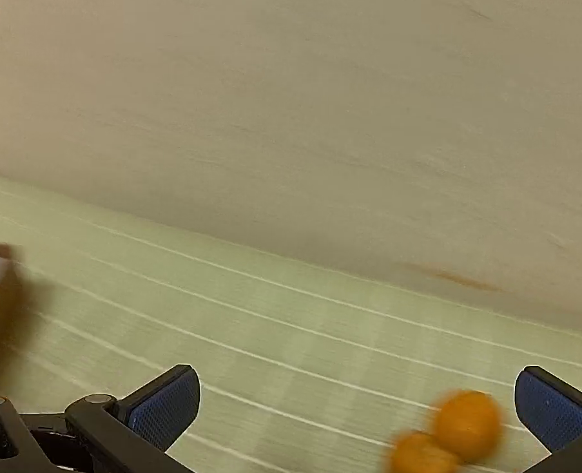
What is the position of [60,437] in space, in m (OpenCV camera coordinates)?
(-0.046, 0.038, 0.080)

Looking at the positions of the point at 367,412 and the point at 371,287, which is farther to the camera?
the point at 371,287

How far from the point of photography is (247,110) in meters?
0.37

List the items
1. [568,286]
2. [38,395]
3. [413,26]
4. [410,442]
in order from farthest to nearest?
1. [568,286]
2. [413,26]
3. [38,395]
4. [410,442]

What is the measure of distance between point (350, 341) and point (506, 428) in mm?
111

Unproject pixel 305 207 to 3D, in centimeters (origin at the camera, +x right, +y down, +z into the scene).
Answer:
(1.1, -2.3, 38.4)

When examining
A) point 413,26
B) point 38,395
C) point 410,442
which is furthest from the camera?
point 413,26

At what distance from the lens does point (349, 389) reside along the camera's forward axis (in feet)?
0.87

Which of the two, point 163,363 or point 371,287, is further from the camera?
point 371,287

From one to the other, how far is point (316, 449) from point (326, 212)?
0.20 meters

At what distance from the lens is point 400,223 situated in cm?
35.9

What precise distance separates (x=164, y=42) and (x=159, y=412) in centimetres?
33.6

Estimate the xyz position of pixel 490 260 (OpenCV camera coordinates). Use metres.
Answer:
(0.150, 0.018, 0.343)

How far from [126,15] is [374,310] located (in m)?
0.32

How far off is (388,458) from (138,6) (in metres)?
0.38

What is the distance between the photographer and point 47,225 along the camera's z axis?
0.40m

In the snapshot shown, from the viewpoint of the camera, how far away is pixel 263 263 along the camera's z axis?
0.37 metres

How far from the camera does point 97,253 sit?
0.37 metres

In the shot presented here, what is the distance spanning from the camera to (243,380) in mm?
268

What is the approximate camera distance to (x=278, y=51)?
13.24 inches

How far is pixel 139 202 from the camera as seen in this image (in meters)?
0.45

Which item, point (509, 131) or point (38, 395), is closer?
point (38, 395)

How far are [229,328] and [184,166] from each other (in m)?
0.17
